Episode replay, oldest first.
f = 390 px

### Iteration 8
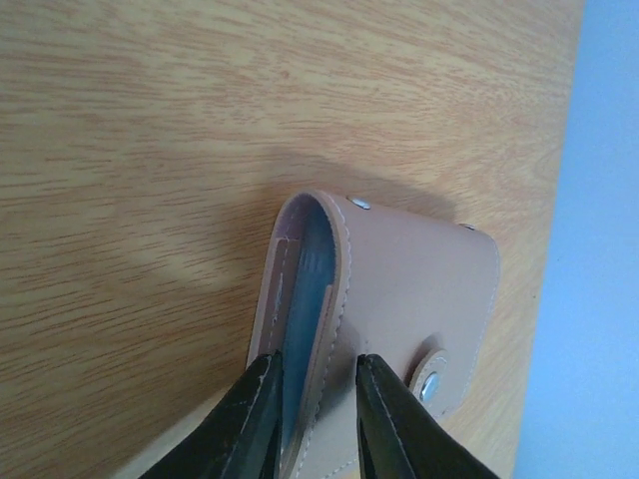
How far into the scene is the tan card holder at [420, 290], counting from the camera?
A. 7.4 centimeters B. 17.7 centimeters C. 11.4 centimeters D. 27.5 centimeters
C

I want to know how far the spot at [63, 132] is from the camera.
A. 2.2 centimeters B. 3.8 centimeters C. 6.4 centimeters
C

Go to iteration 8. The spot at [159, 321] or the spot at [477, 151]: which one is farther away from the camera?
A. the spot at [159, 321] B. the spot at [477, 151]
B


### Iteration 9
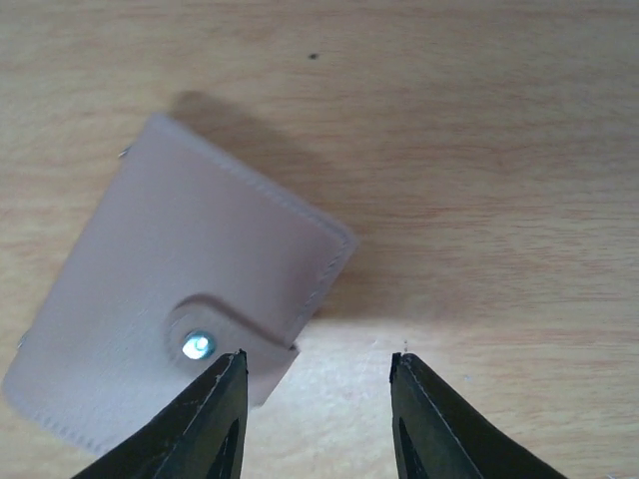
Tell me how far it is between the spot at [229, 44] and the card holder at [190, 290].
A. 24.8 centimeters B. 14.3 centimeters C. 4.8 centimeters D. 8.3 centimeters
D

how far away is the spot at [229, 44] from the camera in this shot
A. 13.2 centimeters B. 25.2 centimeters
A

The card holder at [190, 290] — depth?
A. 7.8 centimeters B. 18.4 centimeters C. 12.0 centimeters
C


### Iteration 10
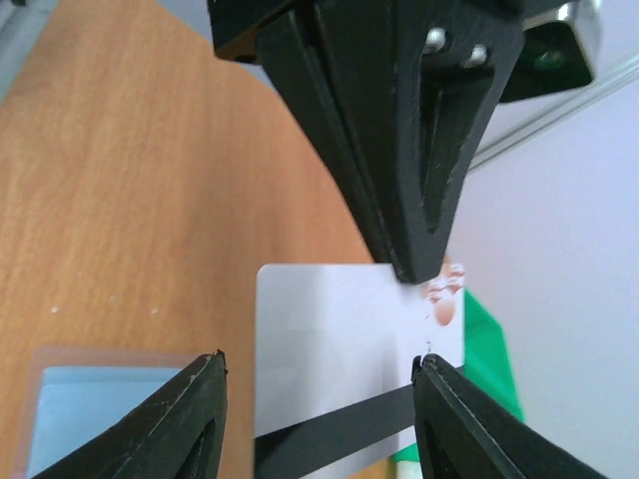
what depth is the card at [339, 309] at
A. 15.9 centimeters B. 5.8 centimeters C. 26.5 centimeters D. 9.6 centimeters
D


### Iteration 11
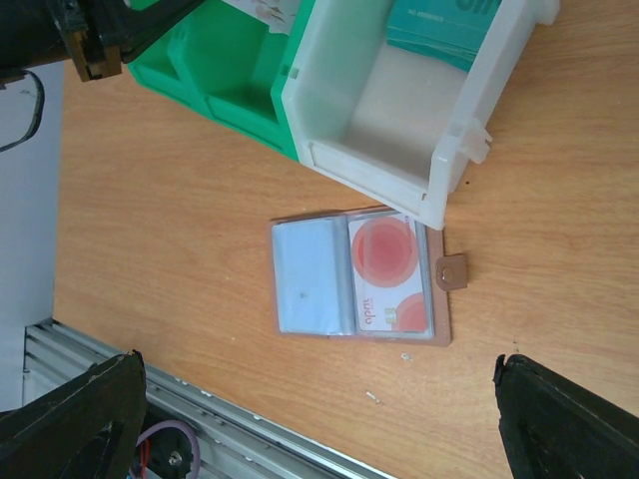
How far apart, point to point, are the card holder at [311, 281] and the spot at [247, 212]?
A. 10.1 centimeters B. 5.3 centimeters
A

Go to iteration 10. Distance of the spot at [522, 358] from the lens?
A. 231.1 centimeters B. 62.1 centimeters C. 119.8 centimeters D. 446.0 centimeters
B

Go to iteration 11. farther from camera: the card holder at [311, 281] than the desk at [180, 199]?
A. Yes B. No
B

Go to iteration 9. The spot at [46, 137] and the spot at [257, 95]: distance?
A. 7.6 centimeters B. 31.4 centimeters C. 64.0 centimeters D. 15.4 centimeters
A

